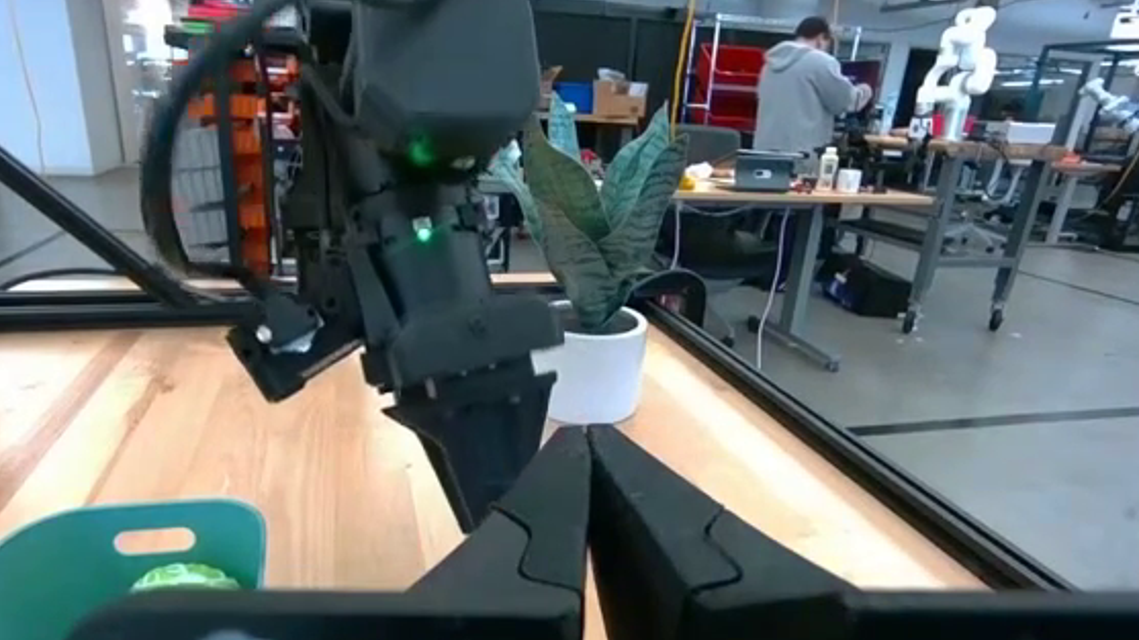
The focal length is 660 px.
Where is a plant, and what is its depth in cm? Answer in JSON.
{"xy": [594, 230], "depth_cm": 46.4}
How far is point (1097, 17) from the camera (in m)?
4.40
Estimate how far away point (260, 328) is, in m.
0.26
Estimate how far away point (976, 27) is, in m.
2.73
